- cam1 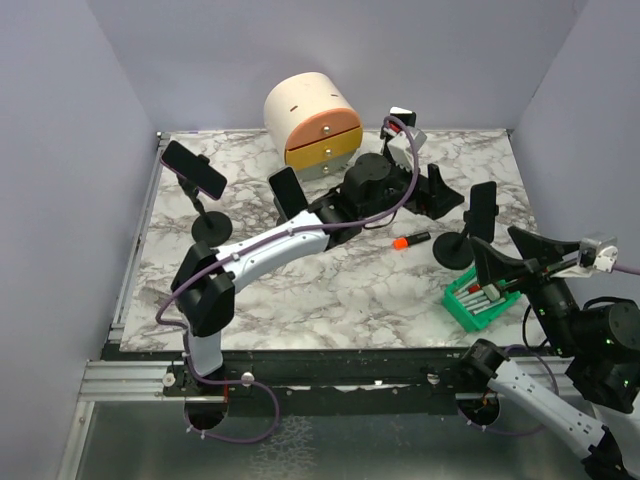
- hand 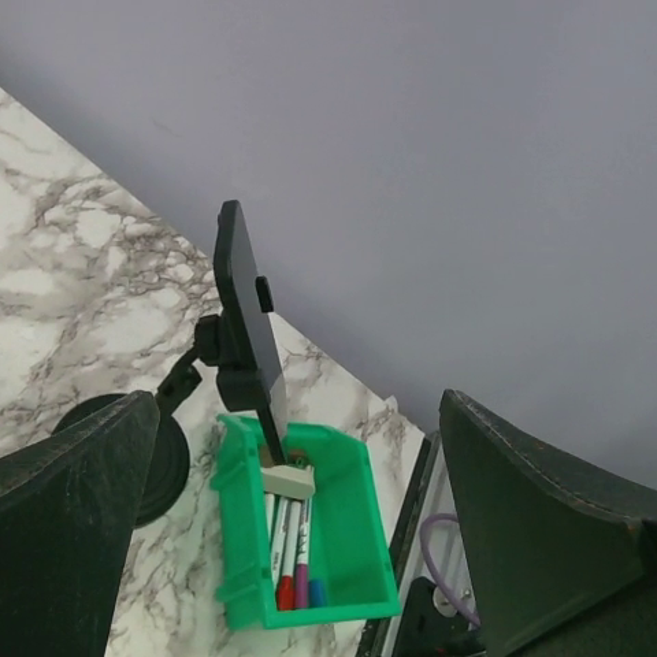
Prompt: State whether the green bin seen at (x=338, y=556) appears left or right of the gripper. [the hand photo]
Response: right

